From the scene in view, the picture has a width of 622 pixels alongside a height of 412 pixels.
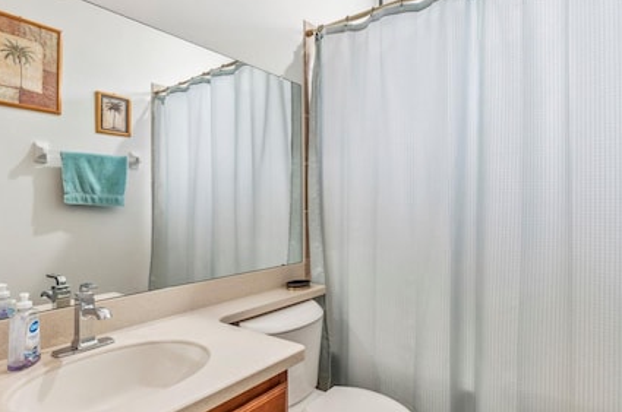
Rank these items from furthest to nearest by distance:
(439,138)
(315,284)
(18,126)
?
(315,284), (439,138), (18,126)

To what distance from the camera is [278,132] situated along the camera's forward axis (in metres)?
1.83

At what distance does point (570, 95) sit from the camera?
134cm

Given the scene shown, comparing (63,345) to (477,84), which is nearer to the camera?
(63,345)

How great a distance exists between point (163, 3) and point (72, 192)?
29.0 inches

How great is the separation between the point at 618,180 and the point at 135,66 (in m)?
1.61

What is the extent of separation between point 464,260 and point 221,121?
1.13m

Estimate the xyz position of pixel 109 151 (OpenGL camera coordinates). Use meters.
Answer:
(-0.63, 0.17, -1.23)

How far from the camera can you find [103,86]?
3.96ft

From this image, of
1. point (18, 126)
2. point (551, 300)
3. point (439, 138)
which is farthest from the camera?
point (439, 138)

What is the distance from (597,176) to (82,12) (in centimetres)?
170

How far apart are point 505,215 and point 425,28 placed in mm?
837

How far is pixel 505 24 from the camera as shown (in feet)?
4.80

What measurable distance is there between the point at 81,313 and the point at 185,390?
1.41 ft

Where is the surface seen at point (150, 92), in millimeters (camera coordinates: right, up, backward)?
(-543, 382, -1325)

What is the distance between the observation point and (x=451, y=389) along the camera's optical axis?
155 centimetres

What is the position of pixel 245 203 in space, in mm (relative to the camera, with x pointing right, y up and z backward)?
(-289, 9, -1719)

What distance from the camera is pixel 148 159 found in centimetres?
133

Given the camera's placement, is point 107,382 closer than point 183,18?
Yes

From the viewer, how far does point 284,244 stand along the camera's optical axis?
73.3 inches

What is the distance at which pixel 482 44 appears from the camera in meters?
1.51

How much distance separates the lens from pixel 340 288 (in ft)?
6.09
